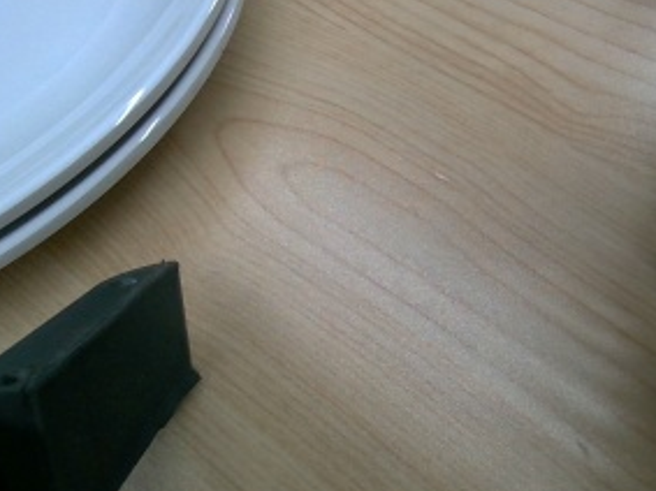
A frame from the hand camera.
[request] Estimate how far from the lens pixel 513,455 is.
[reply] ~8.5 cm
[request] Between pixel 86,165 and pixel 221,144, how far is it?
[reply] ~3.3 cm
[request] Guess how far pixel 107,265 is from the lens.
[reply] ~11.3 cm
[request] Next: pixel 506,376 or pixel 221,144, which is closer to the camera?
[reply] pixel 506,376
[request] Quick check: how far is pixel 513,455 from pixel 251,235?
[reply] ~6.8 cm
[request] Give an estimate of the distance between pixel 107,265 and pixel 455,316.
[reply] ~7.4 cm
